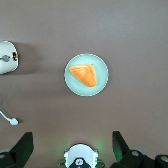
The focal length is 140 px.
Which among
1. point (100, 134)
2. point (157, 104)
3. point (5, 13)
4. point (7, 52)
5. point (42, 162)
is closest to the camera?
point (7, 52)

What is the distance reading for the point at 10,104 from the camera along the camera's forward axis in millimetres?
690

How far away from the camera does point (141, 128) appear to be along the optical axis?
710mm

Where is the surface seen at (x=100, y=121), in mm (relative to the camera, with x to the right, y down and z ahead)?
(88, 195, 703)

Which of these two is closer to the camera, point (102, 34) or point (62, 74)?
point (102, 34)

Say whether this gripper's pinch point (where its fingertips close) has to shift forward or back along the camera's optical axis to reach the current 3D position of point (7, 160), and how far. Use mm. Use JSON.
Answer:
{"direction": "back", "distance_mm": 66}

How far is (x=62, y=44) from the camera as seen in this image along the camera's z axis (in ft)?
1.98

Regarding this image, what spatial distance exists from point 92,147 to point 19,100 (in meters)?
0.47

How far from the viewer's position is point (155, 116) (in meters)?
0.69

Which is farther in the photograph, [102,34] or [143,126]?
[143,126]

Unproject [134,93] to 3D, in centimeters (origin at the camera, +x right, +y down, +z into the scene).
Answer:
(24.6, 4.9, 65.8)

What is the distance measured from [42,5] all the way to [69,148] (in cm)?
73.0

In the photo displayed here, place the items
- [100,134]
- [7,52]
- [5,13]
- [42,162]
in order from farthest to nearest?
[42,162], [100,134], [5,13], [7,52]

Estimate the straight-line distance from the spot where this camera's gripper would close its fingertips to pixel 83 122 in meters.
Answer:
0.57

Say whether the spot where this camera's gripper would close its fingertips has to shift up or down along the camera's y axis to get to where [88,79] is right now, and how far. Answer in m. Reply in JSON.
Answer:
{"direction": "up", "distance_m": 0.072}

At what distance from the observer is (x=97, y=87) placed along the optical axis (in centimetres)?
63.8

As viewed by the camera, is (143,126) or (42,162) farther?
(42,162)

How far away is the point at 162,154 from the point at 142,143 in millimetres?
144

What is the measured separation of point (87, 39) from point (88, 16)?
95mm

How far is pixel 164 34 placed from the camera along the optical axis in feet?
1.91

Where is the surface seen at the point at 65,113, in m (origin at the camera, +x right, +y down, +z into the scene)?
(-0.093, 0.153, 0.695)

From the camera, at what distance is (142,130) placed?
71.3cm

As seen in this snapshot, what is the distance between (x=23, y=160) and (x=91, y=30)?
1.842 ft

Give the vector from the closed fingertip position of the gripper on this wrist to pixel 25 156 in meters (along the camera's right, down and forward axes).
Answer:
(-0.042, 0.013, -0.034)

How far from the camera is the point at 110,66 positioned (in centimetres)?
62.4

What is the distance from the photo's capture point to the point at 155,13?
0.56 m

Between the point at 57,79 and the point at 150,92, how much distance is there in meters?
0.46
